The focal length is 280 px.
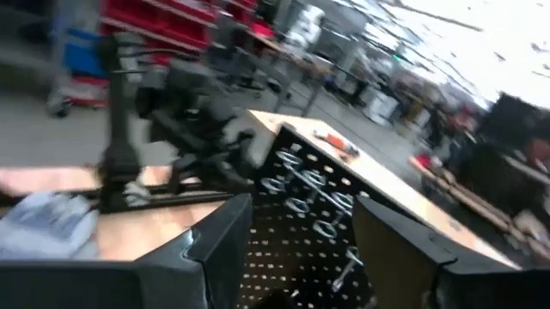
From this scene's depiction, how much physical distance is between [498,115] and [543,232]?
1.667 meters

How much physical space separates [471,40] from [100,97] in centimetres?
486.2

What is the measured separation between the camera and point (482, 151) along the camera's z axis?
79.01 inches

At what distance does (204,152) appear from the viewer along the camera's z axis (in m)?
0.390

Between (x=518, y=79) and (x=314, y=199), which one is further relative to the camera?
(x=518, y=79)

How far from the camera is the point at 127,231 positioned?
0.641m

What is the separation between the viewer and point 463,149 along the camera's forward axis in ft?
7.019

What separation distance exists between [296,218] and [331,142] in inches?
54.06

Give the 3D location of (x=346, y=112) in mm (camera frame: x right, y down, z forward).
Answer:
(1348, -811, 5276)

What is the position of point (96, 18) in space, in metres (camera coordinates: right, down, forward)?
(-1.813, -1.387, 2.771)

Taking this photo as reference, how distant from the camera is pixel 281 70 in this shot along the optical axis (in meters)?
3.765

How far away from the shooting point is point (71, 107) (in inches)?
89.62

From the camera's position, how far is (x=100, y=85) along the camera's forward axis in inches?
92.95

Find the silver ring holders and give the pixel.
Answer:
(296, 206)

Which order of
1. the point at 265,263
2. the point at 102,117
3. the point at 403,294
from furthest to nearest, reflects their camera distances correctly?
the point at 102,117 → the point at 265,263 → the point at 403,294

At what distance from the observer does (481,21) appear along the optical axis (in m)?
3.903

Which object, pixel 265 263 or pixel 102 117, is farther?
pixel 102 117

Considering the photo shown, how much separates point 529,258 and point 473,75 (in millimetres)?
3211
